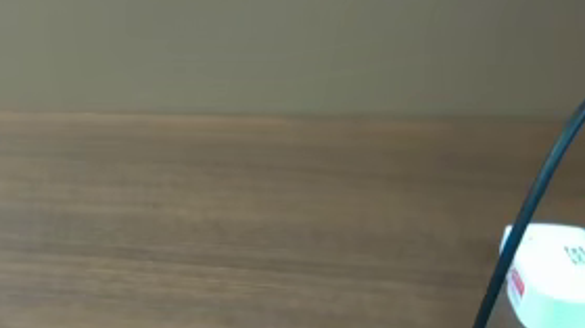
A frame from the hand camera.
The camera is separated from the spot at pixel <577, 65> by 0.627m.
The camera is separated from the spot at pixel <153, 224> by 0.468m.
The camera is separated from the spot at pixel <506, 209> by 0.508m.
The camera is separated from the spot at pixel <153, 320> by 0.380m.
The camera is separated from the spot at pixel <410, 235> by 0.475m.
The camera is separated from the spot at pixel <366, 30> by 0.605m.
